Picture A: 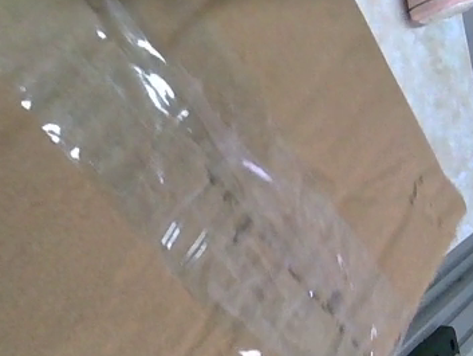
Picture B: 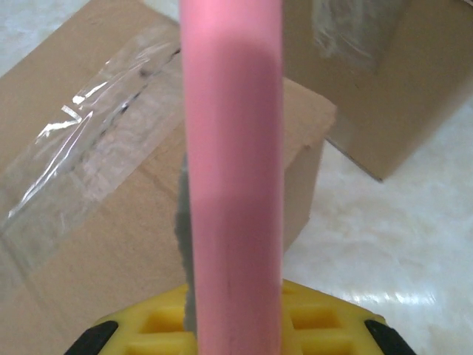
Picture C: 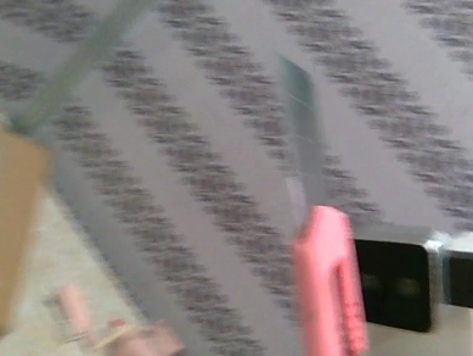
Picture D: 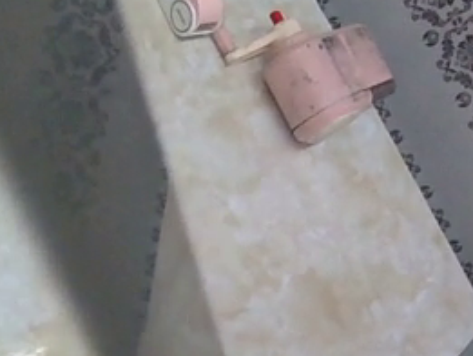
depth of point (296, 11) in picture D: 60.3 cm
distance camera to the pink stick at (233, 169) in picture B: 4.4 cm
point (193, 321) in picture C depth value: 76.1 cm
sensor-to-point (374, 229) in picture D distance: 56.1 cm
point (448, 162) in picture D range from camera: 65.4 cm
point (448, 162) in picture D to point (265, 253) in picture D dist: 25.2 cm
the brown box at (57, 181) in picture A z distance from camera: 8.3 cm
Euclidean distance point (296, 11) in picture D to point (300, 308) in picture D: 25.2 cm
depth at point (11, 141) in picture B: 11.8 cm
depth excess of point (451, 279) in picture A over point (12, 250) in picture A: 48.5 cm
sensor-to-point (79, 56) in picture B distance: 13.0 cm
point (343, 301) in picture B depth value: 7.4 cm
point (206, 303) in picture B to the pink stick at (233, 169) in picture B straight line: 2.3 cm
